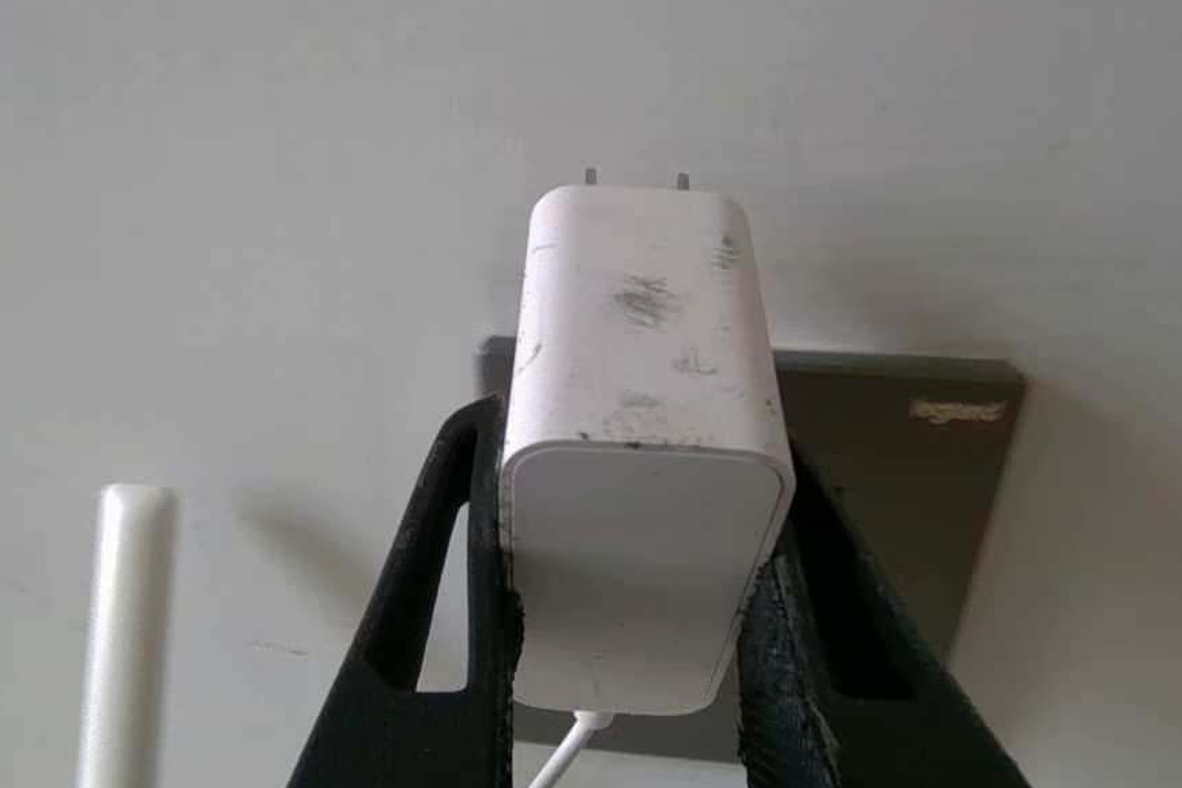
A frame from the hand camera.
[request] How much is the width of the white adapter? Use mm. Number only.
[reply] 28
[request] The white adapter is how far from the camera? Use mm. Number only.
[reply] 90
